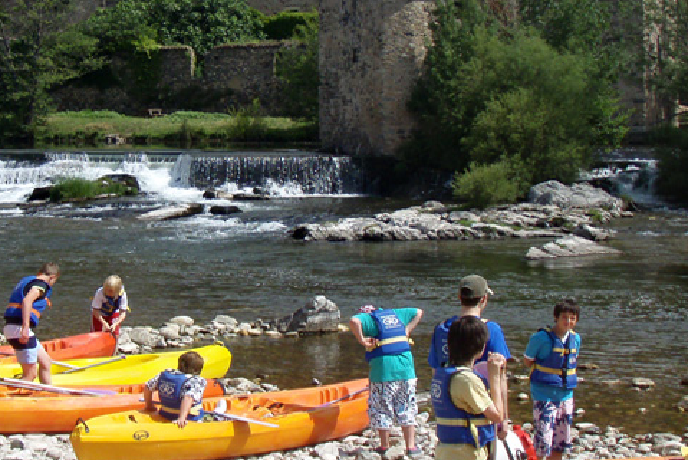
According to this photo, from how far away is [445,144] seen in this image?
2598 cm

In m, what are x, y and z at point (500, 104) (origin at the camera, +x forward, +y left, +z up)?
(24.19, -3.21, 2.62)

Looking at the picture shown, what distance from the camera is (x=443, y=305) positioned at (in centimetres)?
1376

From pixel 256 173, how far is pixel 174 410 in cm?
1984

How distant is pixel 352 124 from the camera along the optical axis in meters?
28.5

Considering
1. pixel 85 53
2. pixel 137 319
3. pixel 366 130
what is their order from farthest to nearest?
pixel 85 53
pixel 366 130
pixel 137 319

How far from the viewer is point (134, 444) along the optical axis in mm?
7459

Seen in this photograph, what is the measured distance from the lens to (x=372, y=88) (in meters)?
27.6

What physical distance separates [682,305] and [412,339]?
372 cm

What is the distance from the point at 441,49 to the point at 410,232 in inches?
304

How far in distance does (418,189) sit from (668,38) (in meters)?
6.85

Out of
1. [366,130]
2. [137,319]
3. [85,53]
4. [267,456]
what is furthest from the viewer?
[85,53]

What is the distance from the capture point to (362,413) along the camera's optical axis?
8486 mm

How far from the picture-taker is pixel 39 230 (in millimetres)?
21354

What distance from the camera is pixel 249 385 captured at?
9.91 meters

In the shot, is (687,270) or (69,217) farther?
(69,217)

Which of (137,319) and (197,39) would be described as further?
(197,39)

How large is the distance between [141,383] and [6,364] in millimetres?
1193

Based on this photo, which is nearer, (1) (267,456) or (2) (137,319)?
(1) (267,456)

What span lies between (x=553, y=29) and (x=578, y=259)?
10.9m

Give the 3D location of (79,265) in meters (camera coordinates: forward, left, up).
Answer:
(17.08, 3.99, -0.54)

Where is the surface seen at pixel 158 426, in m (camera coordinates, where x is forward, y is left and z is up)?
(7.58, 1.22, -1.29)

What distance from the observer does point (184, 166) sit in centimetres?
2816
